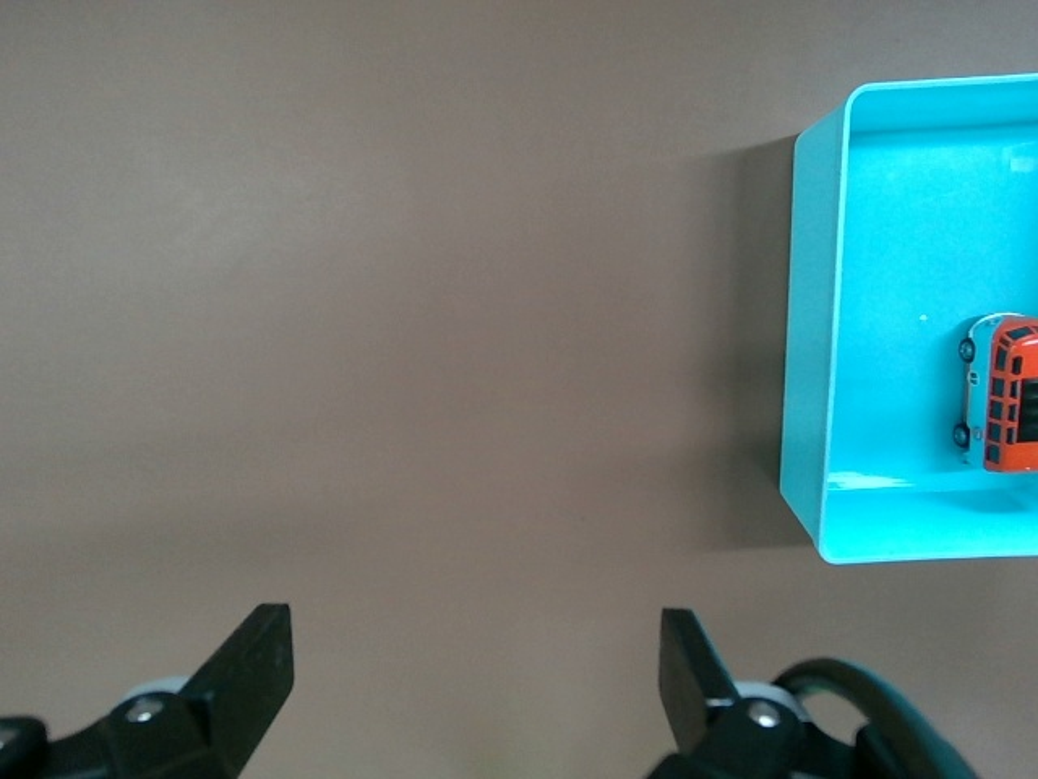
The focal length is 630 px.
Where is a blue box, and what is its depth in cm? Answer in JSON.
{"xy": [917, 177], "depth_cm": 48.8}
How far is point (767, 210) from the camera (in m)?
0.494
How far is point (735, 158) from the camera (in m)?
0.486
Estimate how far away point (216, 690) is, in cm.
11.4
